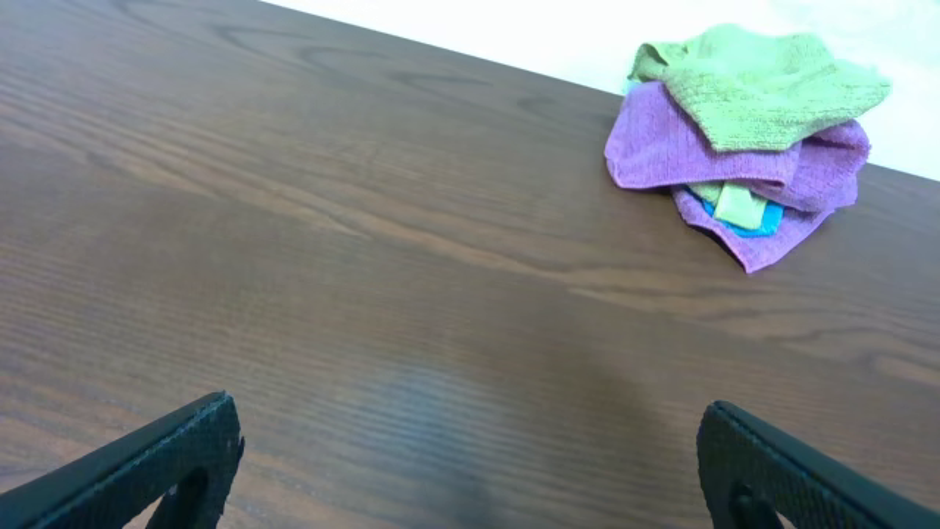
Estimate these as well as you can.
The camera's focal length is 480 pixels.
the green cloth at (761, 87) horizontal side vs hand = right
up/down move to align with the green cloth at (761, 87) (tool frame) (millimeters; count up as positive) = 42
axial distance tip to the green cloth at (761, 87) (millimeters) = 331
